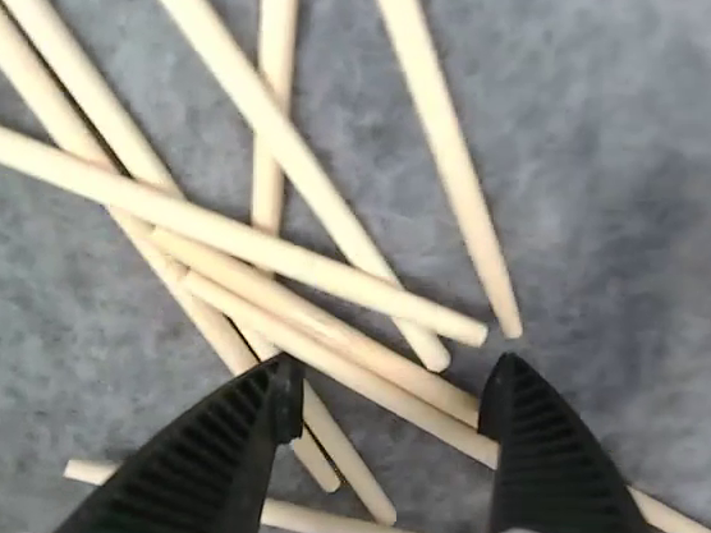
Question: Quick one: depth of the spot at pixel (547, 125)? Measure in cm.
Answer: About 10.4 cm.

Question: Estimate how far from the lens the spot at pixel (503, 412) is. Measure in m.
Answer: About 0.107 m.

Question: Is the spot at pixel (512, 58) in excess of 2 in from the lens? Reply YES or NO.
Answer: YES.

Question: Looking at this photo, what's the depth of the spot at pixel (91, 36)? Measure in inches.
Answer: About 3.8 in.

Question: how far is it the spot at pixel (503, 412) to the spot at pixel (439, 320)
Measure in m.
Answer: About 0.021 m.

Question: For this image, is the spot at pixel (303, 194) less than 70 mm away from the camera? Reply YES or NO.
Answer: NO.

